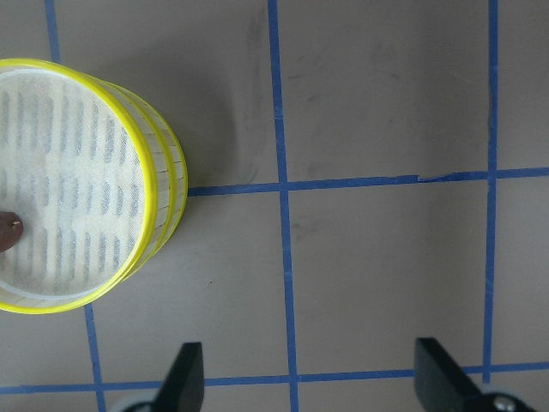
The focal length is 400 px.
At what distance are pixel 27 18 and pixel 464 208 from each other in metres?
0.53

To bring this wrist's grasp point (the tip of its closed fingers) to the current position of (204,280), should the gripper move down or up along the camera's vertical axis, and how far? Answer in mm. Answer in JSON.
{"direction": "down", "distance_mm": 31}

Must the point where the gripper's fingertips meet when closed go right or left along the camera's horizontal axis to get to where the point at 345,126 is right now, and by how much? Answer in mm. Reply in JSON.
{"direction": "right", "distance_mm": 62}

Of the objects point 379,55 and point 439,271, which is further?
point 439,271

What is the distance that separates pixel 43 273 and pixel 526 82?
0.54 m

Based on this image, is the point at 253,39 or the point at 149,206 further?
the point at 253,39

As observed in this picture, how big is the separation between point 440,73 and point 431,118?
4.8 centimetres

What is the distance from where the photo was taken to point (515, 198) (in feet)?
1.48

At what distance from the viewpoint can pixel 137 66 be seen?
0.43m

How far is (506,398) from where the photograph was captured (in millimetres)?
103

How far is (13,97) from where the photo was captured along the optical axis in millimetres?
352

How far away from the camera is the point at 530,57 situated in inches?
16.86

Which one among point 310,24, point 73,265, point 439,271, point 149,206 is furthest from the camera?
point 439,271

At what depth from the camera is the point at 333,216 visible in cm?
45.8

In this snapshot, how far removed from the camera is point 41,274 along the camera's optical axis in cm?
37.2

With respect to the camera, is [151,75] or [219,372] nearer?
[151,75]

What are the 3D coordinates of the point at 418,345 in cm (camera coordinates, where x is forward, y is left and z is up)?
(14.4, -5.0, -5.2)

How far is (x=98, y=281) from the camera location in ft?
1.23

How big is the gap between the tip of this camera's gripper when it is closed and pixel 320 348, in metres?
0.35

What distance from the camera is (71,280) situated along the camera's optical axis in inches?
14.71

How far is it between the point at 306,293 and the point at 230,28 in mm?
312

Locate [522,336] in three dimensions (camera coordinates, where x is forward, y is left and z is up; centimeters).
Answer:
(47.7, -29.4, -16.1)

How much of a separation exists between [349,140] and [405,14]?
14.5 centimetres

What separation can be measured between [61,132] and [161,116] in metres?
0.11

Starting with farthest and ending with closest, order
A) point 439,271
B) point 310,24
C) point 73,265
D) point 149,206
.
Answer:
point 439,271 > point 310,24 > point 73,265 > point 149,206

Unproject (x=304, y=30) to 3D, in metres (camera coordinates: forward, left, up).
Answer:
(0.427, -0.027, 0.186)

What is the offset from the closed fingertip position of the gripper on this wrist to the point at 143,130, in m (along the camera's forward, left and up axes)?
(0.184, 0.129, 0.124)
